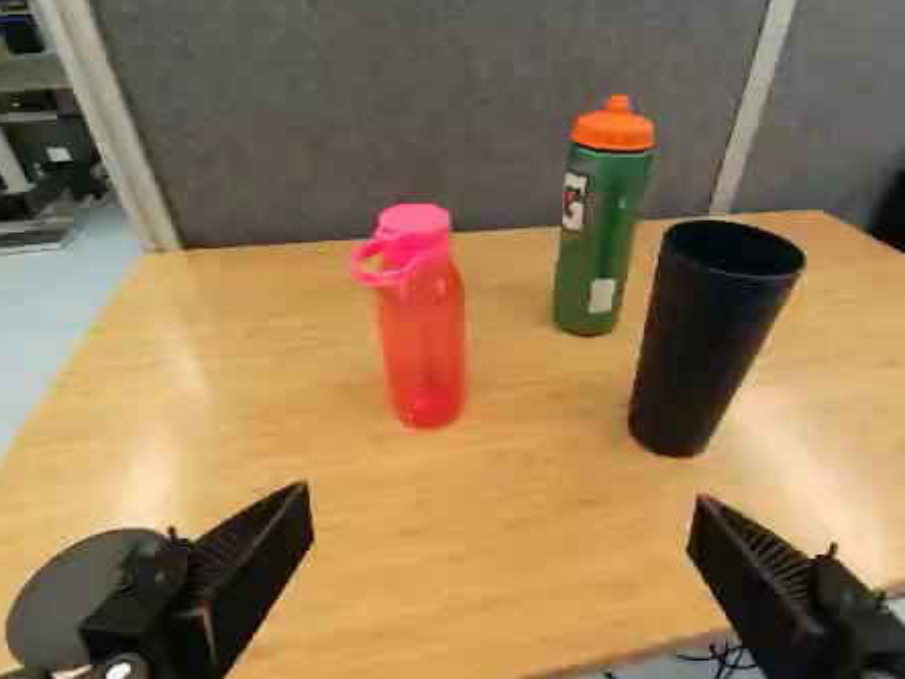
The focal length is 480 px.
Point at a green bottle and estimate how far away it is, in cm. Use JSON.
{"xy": [604, 227], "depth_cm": 44.7}
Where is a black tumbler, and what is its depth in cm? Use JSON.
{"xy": [704, 341], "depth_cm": 32.0}
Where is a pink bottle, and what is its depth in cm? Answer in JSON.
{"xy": [418, 337], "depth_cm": 36.4}
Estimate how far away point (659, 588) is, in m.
0.315
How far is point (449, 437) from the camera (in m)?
0.409
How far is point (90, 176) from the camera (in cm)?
262.4
